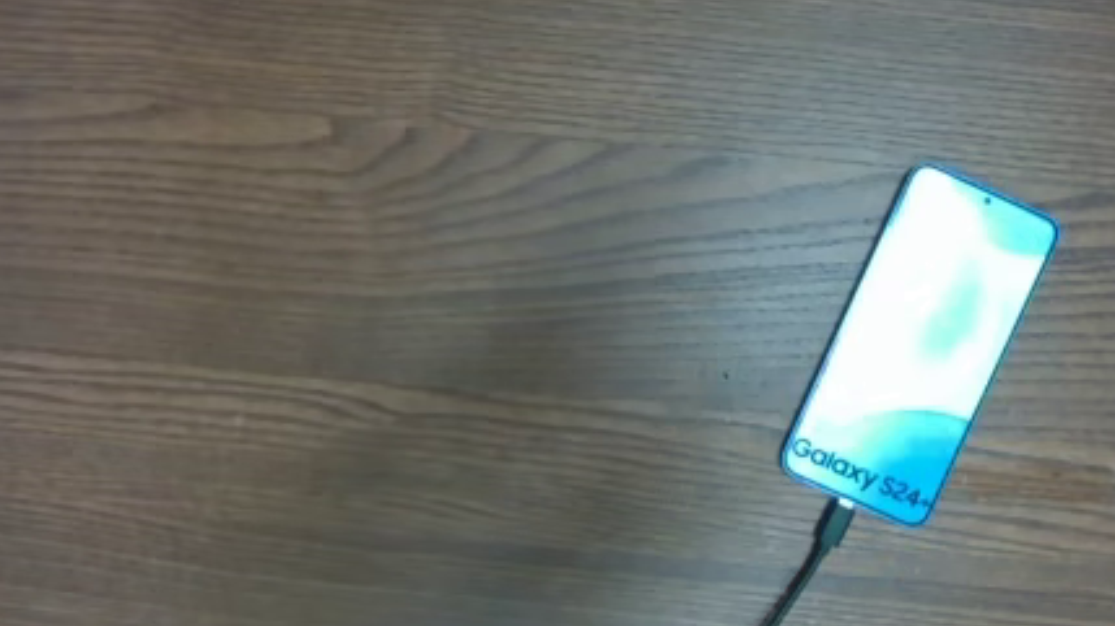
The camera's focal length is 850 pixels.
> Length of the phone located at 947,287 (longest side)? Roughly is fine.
16 centimetres
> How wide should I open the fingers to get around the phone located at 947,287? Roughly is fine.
7 centimetres
